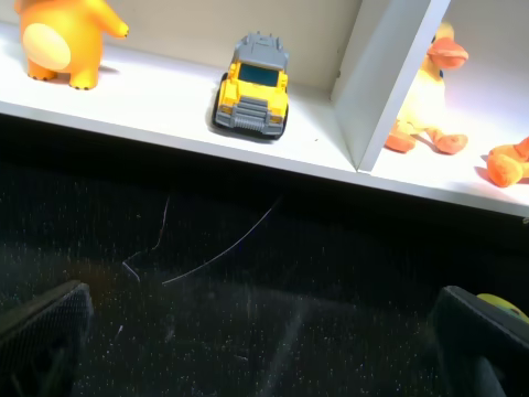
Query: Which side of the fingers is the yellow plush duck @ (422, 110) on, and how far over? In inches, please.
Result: right by 6.2 in
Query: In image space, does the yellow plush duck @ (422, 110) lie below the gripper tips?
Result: no
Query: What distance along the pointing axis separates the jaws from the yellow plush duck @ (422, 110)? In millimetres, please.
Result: about 287 mm
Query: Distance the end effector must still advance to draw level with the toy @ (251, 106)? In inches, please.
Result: about 8.3 in
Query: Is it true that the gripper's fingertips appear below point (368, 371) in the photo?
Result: no
